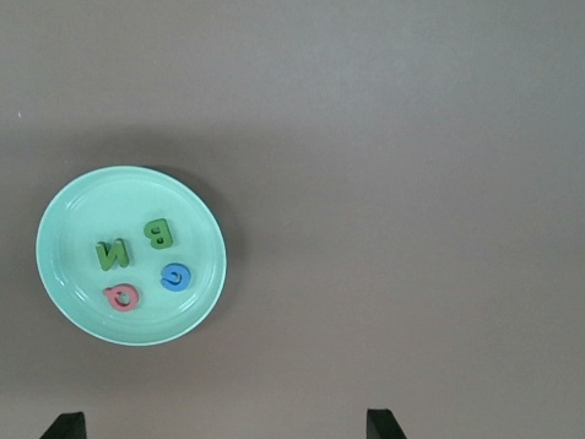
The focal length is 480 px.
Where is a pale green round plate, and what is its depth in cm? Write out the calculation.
Location: (130, 247)
Edge pixels: (37, 256), (225, 256)
Apparent size = 225 - 37 = 188 px
Real size ≈ 19.6 cm
Depth = focal length × real size / apparent size = 480 × 19.6 / 188 = 50.0 cm
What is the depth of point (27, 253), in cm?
51.9
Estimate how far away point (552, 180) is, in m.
0.49
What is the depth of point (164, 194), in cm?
49.4
